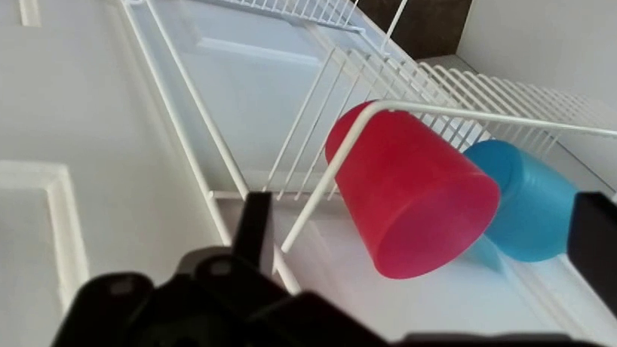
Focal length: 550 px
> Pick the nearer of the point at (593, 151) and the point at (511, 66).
the point at (593, 151)
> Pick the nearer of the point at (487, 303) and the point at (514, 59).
the point at (487, 303)
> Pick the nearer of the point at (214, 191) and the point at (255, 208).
the point at (255, 208)
